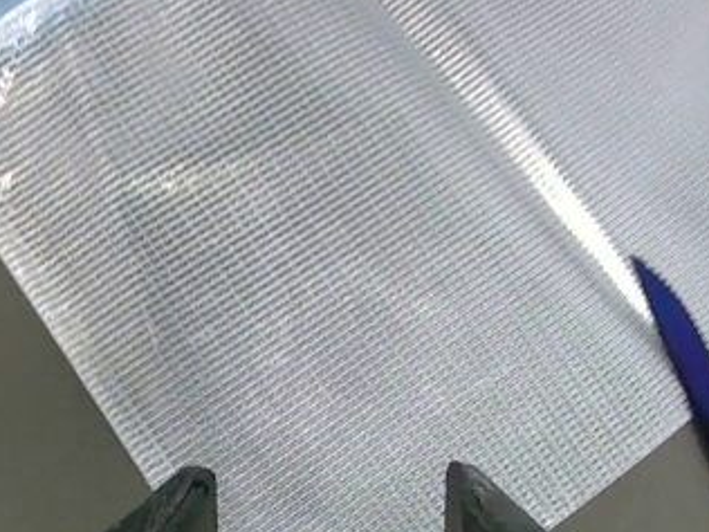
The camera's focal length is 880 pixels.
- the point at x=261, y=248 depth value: 29.0 centimeters
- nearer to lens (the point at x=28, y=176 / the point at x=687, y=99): The point at x=28, y=176
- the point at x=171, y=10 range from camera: 29.9 centimeters
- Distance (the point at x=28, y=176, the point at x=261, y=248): 7.7 centimeters
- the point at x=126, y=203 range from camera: 28.2 centimeters
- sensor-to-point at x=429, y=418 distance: 29.0 centimeters
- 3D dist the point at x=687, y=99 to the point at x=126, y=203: 21.2 centimeters
